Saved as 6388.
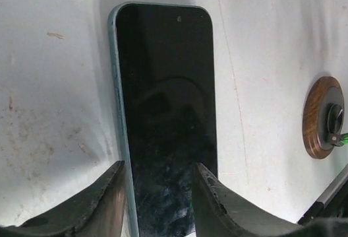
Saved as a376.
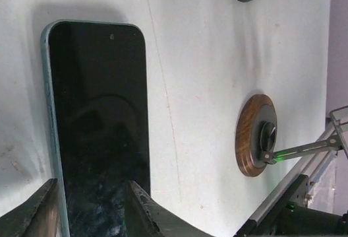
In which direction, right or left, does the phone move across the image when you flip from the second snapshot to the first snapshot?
right
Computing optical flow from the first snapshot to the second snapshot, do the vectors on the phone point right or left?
left
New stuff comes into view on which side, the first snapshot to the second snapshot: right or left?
right
